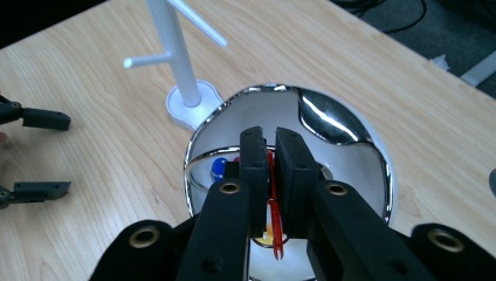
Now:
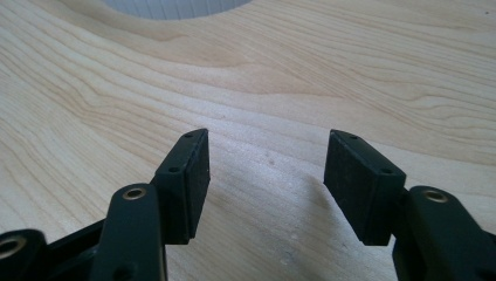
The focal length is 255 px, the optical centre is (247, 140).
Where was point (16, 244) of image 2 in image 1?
on the gripper
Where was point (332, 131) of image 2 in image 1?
on the gripper
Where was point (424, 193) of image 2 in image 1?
on the gripper
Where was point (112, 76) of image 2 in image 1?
out of view
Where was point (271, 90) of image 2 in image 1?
out of view
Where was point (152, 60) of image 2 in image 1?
out of view
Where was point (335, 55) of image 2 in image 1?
out of view
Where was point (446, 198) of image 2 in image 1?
on the gripper
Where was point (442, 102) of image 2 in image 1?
out of view
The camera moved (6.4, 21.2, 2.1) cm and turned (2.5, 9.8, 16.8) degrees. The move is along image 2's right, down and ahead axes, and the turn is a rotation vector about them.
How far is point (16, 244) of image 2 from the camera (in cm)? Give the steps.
Match in image 1: it moves with the camera, so can't triangulate
Estimated depth ≈ 5.5 cm
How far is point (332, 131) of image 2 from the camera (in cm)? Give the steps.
Match in image 1: it moves with the camera, so can't triangulate
Estimated depth ≈ 9.6 cm
